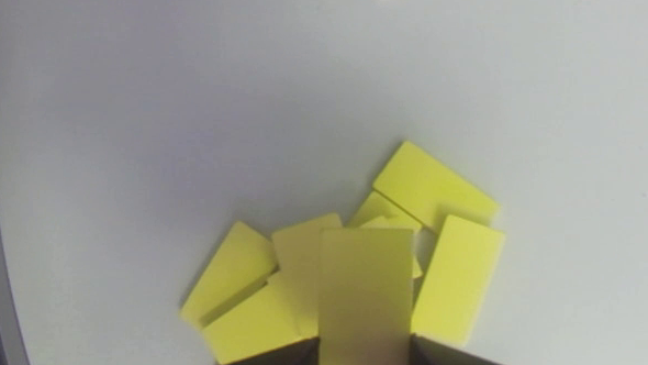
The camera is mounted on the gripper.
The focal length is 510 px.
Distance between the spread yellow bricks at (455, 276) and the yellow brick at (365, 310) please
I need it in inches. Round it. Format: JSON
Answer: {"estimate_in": 2}
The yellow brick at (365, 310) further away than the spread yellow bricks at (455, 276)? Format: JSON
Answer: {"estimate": false}
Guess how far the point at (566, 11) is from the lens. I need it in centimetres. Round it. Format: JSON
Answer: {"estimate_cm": 19}
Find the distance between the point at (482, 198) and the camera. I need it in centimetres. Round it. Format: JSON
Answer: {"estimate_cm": 17}
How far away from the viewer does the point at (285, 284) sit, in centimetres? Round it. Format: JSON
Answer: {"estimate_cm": 17}
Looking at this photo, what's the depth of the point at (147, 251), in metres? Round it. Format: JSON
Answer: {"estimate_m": 0.19}
